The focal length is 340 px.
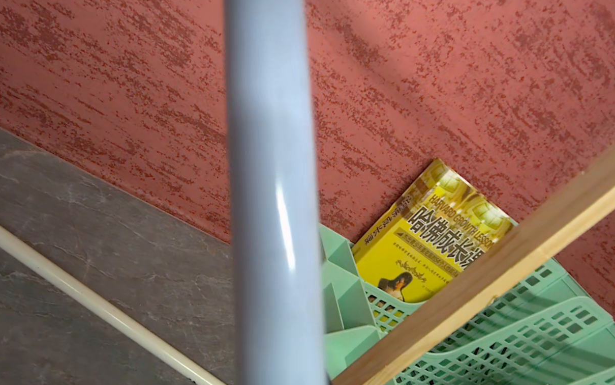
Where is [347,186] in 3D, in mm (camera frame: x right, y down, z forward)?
(60, -10, 526)

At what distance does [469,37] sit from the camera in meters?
0.437

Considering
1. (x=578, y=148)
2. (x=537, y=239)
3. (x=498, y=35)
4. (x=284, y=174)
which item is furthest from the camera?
(x=578, y=148)

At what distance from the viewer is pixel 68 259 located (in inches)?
12.88

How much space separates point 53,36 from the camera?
0.364m

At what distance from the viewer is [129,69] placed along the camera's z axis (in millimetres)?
394

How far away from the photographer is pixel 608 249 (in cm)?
54.9

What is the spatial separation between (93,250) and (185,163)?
0.525ft

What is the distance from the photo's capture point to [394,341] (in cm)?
28.6

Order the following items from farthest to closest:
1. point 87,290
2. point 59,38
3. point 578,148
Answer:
point 578,148 > point 59,38 > point 87,290

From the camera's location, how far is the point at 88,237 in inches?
14.19

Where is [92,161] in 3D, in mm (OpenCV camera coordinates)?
(-293, -40, 445)

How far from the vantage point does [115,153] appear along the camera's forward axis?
445 mm

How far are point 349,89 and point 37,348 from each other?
1.334 feet

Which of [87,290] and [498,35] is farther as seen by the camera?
[498,35]

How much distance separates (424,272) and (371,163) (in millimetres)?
184

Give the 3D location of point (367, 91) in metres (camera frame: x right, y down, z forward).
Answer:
(0.078, -0.124, 0.453)

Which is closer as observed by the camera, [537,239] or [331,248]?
[537,239]

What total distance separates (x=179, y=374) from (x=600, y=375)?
0.444 metres

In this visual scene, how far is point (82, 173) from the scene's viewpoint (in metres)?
0.414

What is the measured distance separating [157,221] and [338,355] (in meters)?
0.288

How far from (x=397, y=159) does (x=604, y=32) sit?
0.969 ft

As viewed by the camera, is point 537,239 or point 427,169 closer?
point 537,239
